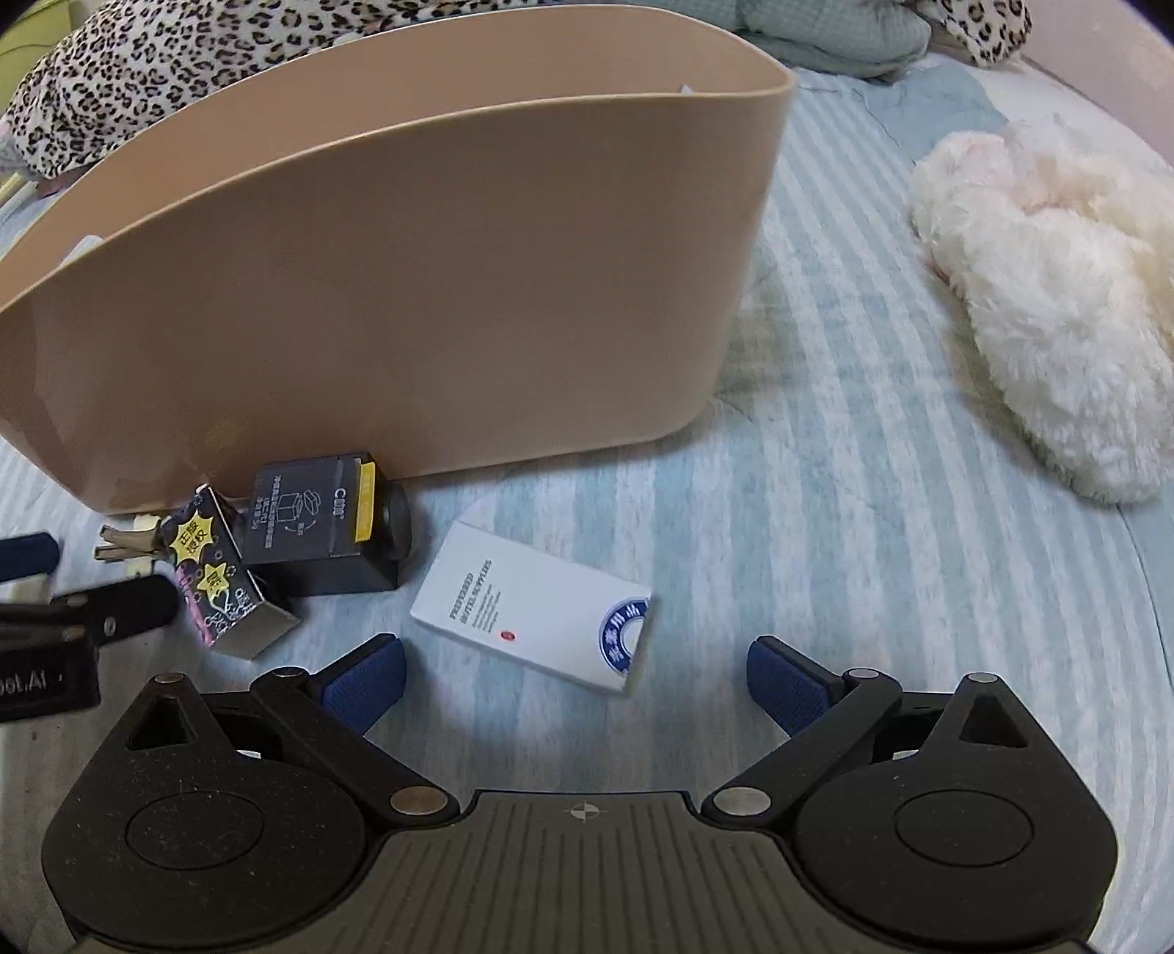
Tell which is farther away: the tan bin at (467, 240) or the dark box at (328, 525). the dark box
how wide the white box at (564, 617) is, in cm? about 2.8 centimeters
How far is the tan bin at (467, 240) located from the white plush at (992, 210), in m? about 0.216 meters
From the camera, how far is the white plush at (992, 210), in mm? about 154 millimeters
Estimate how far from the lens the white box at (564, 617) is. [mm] about 139 millimeters
